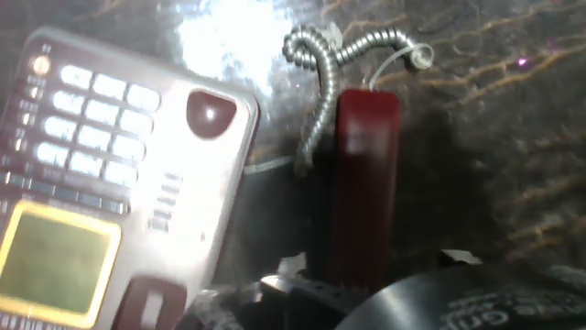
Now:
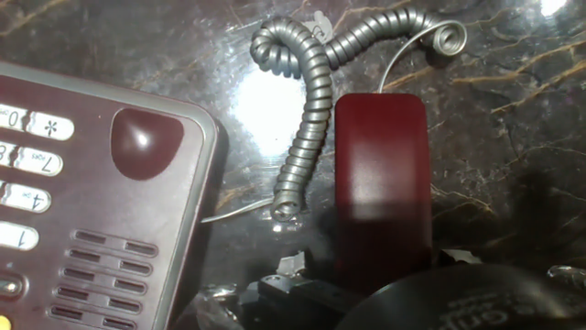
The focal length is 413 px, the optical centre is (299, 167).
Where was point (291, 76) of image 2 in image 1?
[309, 67]
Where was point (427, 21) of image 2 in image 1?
[408, 40]
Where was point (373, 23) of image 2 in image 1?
[370, 37]
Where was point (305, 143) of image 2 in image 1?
[318, 122]
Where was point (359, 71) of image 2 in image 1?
[357, 68]
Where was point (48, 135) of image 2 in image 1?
[141, 105]
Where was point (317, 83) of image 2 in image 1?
[329, 80]
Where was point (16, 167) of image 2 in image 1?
[120, 124]
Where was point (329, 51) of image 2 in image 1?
[338, 56]
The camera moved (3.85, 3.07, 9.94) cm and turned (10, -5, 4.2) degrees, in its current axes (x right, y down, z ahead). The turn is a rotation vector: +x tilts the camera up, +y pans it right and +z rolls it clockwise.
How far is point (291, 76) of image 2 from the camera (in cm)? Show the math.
Same point in image 1: (309, 67)
Lens distortion: small
With the camera's turn undone = (309, 67) rotated by (-10, 5, -4.2) degrees = (340, 139)
Shift in y = 139 - 76 = 63 px
Pixels from centre = 139 - 167 = -28 px
Depth = (focal length * move down - pixels from centre * move ahead) / shift = (413 * 3.07 - (-28) * 9.94) / 63 = (1267.91 - (-278.32)) / 63 = 1546.23 / 63 = 24.5 cm
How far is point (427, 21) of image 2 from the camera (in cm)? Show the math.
Same point in image 1: (408, 40)
Lens distortion: small
With the camera's turn undone = (408, 40) rotated by (-10, 5, -4.2) degrees = (436, 105)
Shift in y = 105 - 21 = 84 px
Pixels from centre = 105 - 167 = -62 px
Depth = (focal length * move down - pixels from centre * move ahead) / shift = (413 * 3.07 - (-62) * 9.94) / 84 = (1267.91 - (-616.28)) / 84 = 1884.19 / 84 = 22.4 cm
